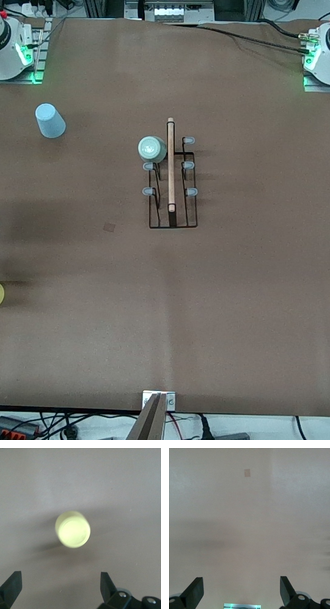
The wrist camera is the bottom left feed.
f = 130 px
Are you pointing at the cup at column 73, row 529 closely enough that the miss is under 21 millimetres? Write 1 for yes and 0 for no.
0

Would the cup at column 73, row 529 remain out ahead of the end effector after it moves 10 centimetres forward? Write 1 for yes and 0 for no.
0

